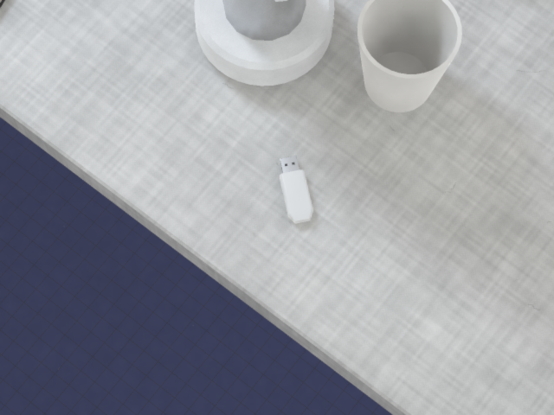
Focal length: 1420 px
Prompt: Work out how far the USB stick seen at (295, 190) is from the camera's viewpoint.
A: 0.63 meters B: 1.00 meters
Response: B

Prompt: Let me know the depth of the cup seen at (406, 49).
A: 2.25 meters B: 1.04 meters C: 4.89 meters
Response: B

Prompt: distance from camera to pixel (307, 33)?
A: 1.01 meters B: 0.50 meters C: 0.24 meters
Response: A

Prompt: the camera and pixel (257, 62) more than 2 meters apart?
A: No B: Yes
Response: A

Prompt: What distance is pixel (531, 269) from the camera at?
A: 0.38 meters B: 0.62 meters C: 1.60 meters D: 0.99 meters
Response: D

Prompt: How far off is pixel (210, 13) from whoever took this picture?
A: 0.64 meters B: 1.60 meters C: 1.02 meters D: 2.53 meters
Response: C

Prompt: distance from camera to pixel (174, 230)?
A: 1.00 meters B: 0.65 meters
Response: A

